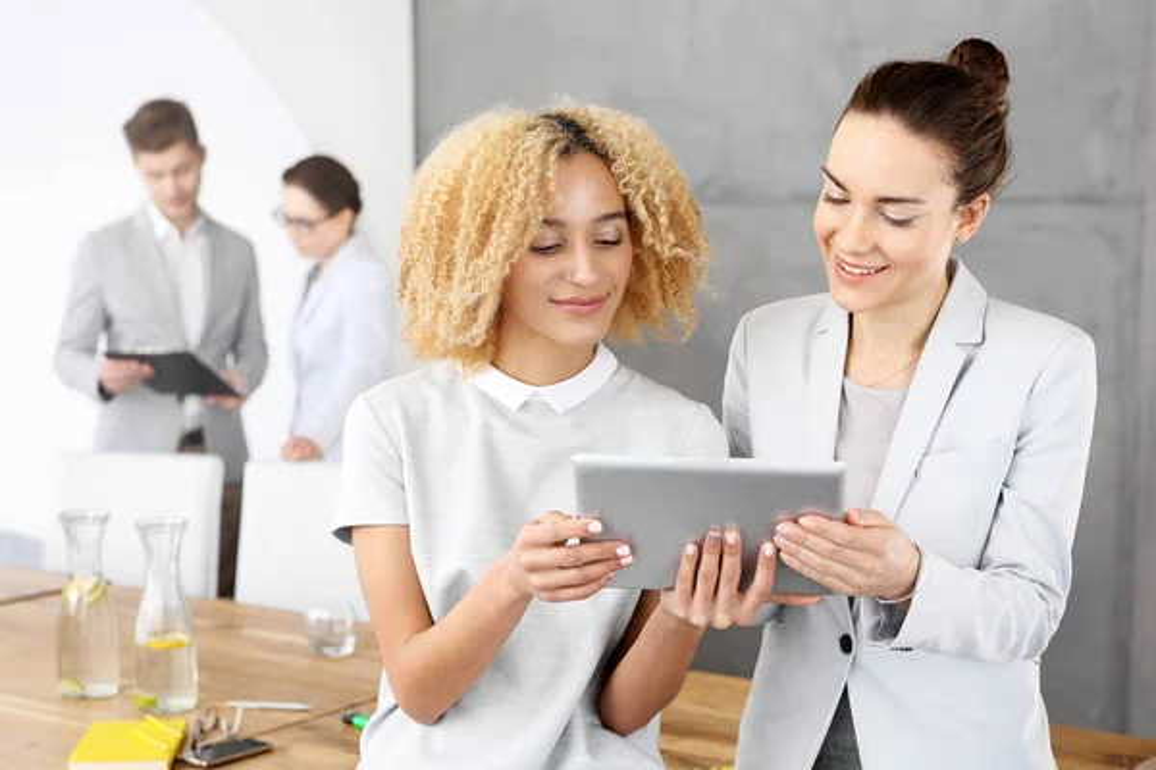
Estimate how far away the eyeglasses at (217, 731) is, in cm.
212.5
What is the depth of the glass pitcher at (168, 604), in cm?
225.4
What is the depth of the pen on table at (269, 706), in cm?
226.4
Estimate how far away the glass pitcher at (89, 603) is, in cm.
232.2
